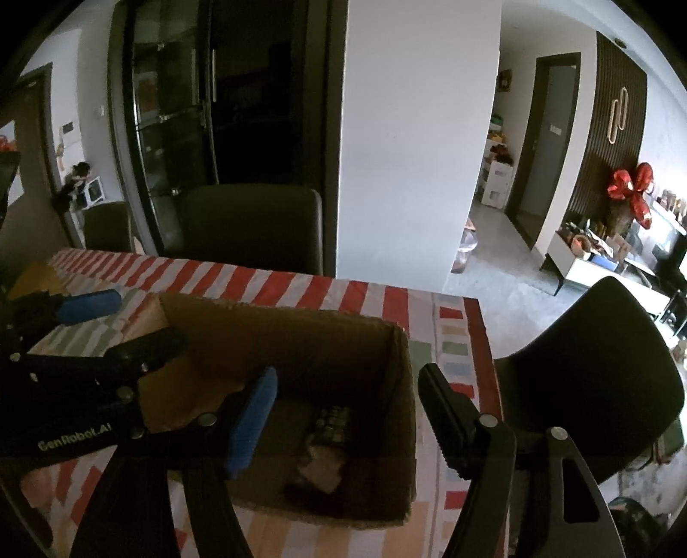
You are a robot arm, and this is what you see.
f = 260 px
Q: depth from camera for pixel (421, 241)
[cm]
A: About 123.5 cm from the camera.
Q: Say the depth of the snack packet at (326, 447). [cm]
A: About 23.5 cm.
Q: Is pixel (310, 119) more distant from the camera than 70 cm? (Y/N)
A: Y
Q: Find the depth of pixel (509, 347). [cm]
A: Maybe 129.3 cm.
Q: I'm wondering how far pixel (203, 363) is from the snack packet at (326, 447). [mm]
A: Approximately 168 mm.
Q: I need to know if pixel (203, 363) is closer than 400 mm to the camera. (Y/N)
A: Y
